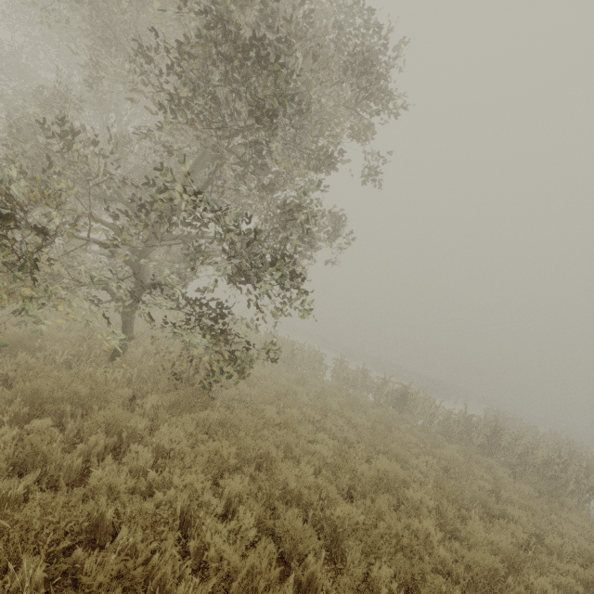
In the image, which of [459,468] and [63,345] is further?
[459,468]

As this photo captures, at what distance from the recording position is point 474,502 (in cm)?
743

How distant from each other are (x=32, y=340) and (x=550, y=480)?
1706 cm

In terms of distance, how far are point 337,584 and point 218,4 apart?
7621 mm

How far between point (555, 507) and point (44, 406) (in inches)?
534

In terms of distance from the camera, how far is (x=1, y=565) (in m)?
2.55

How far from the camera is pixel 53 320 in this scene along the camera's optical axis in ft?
30.2

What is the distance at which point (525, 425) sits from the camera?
24.4m

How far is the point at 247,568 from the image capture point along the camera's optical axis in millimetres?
3018

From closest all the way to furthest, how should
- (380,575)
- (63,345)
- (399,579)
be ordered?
1. (380,575)
2. (399,579)
3. (63,345)

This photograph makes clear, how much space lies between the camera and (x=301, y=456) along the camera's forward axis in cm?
662

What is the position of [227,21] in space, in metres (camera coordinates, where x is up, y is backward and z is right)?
(3.46, -3.74, -0.87)

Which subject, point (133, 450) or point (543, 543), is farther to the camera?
point (543, 543)

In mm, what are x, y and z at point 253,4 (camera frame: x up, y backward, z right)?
(4198, -4258, -619)

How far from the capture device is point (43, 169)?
535cm

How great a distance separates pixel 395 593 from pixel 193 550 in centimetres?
251

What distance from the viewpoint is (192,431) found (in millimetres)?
5992

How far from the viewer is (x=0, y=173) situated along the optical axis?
11.9 feet

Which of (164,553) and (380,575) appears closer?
(164,553)

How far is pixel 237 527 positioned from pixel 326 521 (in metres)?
1.86

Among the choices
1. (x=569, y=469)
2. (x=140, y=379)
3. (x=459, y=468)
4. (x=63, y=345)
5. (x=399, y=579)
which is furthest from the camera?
(x=569, y=469)

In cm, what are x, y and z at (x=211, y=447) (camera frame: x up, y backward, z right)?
(-257, -506, -146)

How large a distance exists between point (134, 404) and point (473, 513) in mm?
8134
